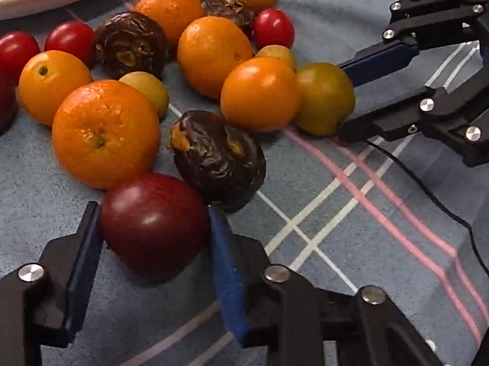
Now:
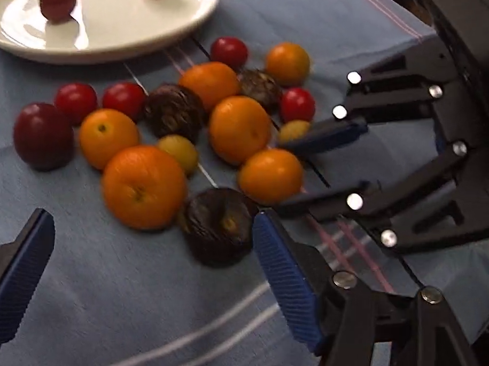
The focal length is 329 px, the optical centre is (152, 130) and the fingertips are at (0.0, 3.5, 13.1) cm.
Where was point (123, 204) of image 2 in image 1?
[80, 155]
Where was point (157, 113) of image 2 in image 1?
[110, 50]
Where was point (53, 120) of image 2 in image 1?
out of view
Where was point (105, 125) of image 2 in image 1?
[47, 66]
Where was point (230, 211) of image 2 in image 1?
[230, 135]
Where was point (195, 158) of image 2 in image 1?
[165, 97]
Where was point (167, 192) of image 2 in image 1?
[135, 133]
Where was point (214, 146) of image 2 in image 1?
[186, 78]
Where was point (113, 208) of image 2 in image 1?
[67, 164]
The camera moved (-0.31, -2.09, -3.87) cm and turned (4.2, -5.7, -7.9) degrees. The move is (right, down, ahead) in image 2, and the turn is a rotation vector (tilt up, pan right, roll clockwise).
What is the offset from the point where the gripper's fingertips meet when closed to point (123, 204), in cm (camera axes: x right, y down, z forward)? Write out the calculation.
Match in image 1: (80, 155)
Lens distortion: small
Without the rotation = (80, 155) rotated by (-4.2, 5.7, 7.9) degrees = (109, 171)
Parallax in y = 171 - 204 = -33 px
Pixels from centre = 171 - 130 = 41 px
Depth = (focal length · move down - pixels from centre · move ahead) / parallax = (329 · (-2.09) - 41 · (-3.87)) / (-33) = (-687.61 - (-158.67)) / (-33) = -528.94 / (-33) = 16.0 cm
Right of the camera = (x - centre x) · depth / focal length = (123 - 152) · 16.0 / 329 = -1.4 cm
Down from the camera = (y - centre y) · depth / focal length = (204 - 130) · 16.0 / 329 = 3.6 cm
From the fingertips = (right, down, depth) - fingertips = (-1.4, 3.6, 16.0) - (0.0, 3.5, 13.1) = (-1.4, 0.1, 2.9) cm
Between the fingers? no
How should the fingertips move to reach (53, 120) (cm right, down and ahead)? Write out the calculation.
Match in image 1: out of view, so can't triangulate
Estimated depth ≈ 19.4 cm
Right of the camera ≈ -6.1 cm
Down from the camera ≈ -0.6 cm
From the fingertips = (right, down, depth) - fingertips = (-6.1, -0.6, 19.4) - (0.0, 3.5, 13.1) = (-6.1, -4.1, 6.3) cm
Between the fingers? no
